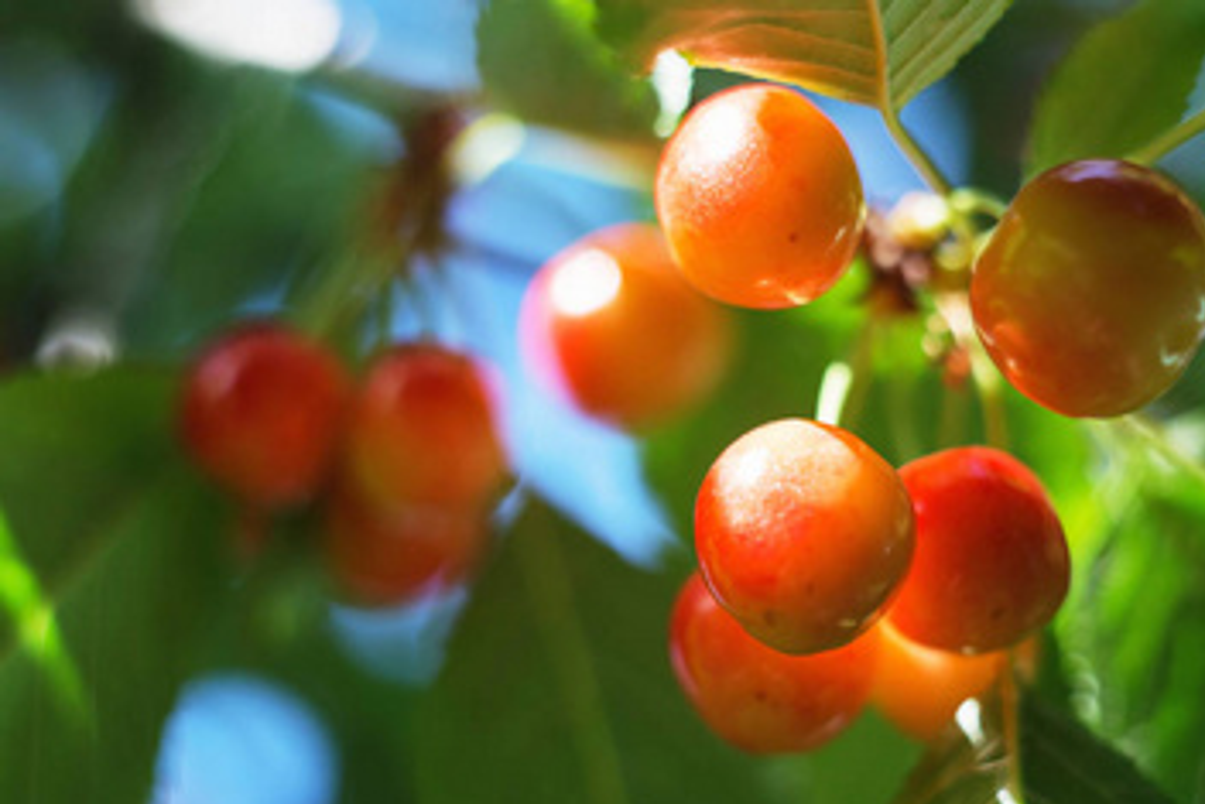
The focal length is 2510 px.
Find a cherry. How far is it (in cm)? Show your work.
Pixel: (1097, 289)
Opposite edges: (1045, 405), (1151, 172)
Size in pixels = √((1151 - 1045)² + (405 - 172)²) = 256 px
Actual size ≈ 1.9 cm
Distance from the camera = focal length · actual size / size in pixels = 2510 · 1.9 / 256 = 18.6 cm
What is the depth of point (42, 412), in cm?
26.5
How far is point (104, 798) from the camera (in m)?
0.25
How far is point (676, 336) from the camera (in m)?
0.27
